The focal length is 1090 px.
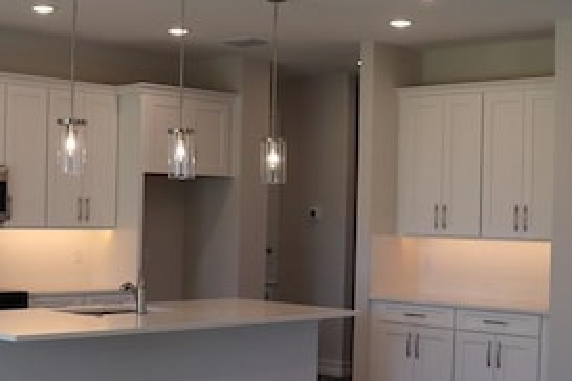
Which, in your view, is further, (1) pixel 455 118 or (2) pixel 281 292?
(2) pixel 281 292

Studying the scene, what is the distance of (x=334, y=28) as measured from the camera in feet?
24.6

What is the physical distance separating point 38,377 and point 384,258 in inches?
137

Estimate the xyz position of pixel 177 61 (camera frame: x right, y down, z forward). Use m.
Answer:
(-0.92, -1.08, 9.13)

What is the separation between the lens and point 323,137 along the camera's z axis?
32.3 ft

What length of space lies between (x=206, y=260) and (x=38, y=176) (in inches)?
75.1

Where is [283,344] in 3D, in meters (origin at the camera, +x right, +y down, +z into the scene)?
(-0.01, 0.94, 6.60)

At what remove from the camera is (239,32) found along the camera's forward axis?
776 cm

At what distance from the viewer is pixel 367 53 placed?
8.02 metres

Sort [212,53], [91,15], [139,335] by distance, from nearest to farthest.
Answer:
[139,335]
[91,15]
[212,53]

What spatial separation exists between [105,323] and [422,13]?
9.66ft

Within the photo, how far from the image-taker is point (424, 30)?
7561mm

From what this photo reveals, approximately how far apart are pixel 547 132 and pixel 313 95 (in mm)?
2930

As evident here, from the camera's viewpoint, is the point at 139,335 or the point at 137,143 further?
the point at 137,143

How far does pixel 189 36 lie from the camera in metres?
7.97

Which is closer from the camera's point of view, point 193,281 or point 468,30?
point 468,30

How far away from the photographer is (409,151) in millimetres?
8166

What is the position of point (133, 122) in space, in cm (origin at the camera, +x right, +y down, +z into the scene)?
(-116, -51, 819)

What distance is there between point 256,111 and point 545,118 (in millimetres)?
2543

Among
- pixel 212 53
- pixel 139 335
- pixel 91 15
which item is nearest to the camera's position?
pixel 139 335

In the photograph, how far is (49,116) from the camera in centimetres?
779

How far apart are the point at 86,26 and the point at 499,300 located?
349 cm

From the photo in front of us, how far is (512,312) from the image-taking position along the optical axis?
724cm
